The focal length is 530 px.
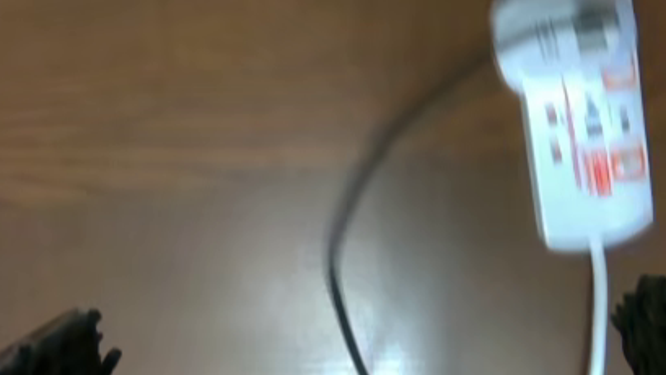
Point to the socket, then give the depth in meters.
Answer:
(572, 69), 0.263 meters

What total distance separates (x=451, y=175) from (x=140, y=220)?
0.226 m

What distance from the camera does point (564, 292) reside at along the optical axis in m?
0.350

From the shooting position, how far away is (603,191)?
306 millimetres

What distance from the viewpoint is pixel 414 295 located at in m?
0.368

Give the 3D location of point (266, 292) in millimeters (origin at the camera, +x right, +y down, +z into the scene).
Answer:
(-48, 75, 387)

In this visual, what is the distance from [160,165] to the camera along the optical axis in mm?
380

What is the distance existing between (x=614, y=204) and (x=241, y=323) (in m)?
0.264

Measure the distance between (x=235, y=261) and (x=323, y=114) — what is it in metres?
0.125

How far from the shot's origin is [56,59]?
14.81 inches

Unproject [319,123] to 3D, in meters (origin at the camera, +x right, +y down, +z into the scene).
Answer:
(-0.009, -0.043, 0.353)

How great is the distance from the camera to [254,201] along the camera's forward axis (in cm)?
37.3

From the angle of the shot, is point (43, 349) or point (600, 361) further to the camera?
point (600, 361)

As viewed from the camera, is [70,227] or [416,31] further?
[70,227]

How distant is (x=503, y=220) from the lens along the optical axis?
0.346 meters

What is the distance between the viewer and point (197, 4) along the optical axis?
34.9 cm

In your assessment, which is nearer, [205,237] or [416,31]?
[416,31]

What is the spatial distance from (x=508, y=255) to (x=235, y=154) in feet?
0.646
